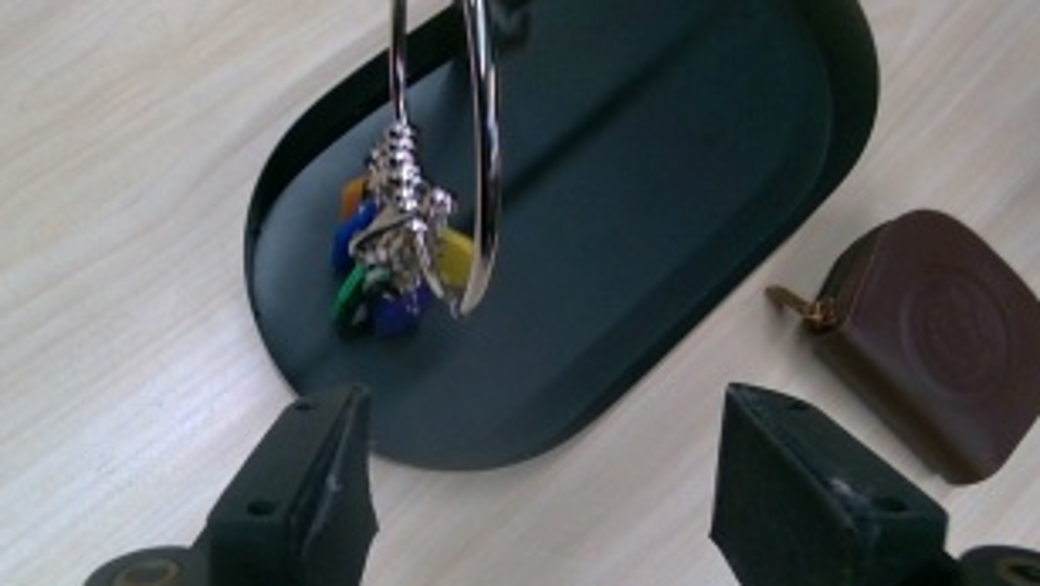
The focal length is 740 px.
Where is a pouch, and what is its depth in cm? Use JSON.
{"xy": [926, 316], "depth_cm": 29.9}
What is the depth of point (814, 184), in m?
0.33
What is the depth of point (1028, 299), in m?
0.32
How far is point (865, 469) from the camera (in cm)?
7.8
